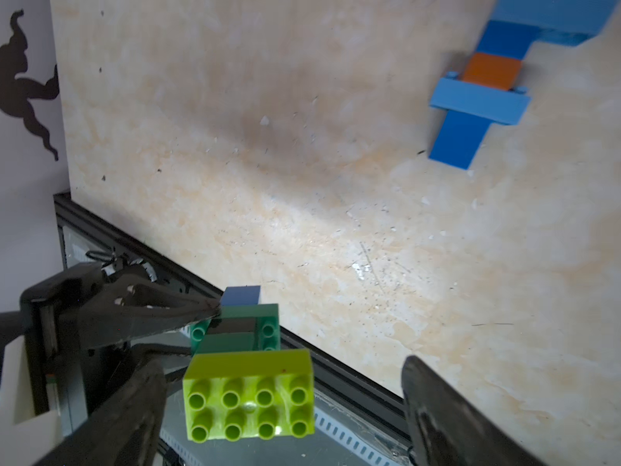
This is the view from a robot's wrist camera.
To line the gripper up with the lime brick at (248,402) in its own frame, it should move 1.7 centimeters to the left and 4.2 centimeters down.
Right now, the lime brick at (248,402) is 4.8 centimeters from the gripper tips.
